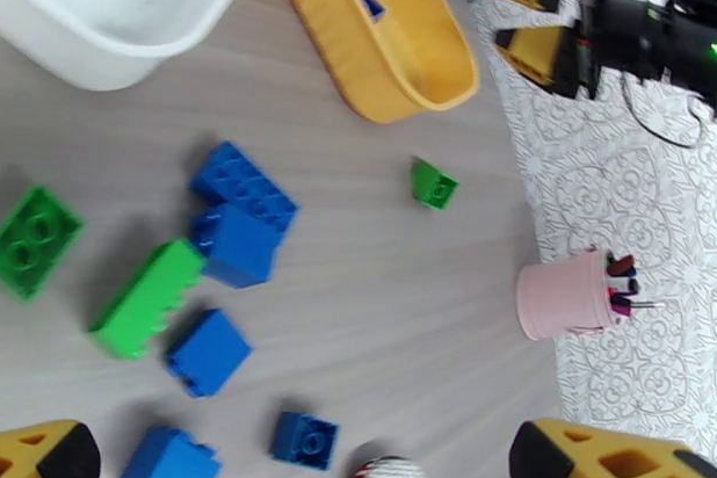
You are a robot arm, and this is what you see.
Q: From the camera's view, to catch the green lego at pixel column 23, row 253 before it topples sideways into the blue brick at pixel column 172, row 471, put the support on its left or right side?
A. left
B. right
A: B
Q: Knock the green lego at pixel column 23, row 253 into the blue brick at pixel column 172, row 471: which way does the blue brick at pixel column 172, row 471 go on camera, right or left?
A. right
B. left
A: A
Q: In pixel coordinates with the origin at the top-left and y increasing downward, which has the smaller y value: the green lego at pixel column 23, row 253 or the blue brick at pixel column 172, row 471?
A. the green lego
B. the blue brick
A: A
